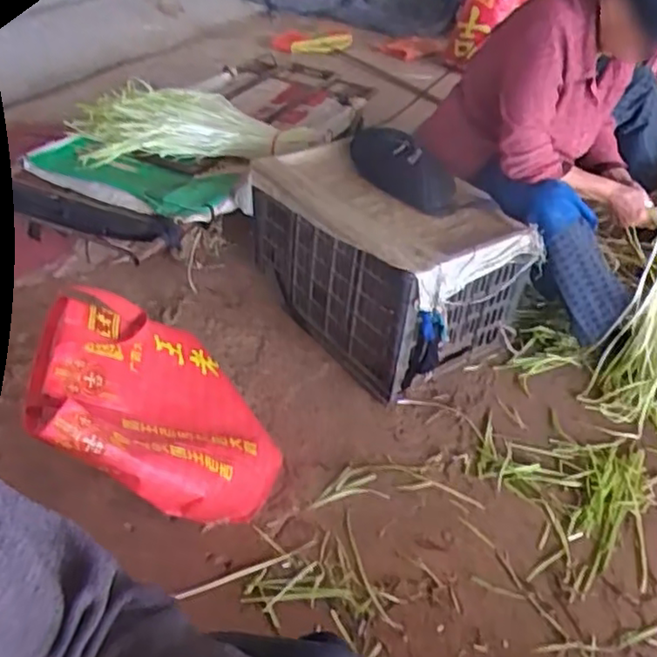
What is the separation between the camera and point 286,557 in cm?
101.2

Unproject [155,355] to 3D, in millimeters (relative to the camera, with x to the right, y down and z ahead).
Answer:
(-276, 44, 1079)

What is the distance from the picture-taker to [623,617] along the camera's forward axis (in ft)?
3.241

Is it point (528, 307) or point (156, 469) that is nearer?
point (156, 469)

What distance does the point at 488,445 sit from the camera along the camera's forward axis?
1230 millimetres

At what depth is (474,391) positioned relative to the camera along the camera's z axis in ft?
4.391

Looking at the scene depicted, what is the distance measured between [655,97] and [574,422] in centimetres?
104.0

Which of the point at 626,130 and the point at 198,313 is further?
the point at 626,130

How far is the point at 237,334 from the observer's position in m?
1.404

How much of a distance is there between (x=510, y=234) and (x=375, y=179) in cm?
31.4

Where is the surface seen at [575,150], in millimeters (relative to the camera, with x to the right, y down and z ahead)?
(551, -398, 1508)

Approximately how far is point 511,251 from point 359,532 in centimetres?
57.1

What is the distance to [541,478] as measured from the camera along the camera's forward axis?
1170 mm

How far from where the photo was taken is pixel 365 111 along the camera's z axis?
209.1cm

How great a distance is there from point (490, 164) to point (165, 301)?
76.6 centimetres

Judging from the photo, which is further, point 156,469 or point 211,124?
point 211,124

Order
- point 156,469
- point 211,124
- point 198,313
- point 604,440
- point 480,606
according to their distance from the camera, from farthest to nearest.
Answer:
point 211,124 → point 198,313 → point 604,440 → point 480,606 → point 156,469

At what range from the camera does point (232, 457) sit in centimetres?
101.2

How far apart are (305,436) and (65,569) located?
0.823 meters

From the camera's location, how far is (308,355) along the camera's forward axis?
140.1 centimetres

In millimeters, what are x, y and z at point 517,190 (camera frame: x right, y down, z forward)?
(379, -277, 1358)

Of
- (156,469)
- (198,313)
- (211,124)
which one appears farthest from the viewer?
(211,124)

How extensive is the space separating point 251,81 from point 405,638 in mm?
1769
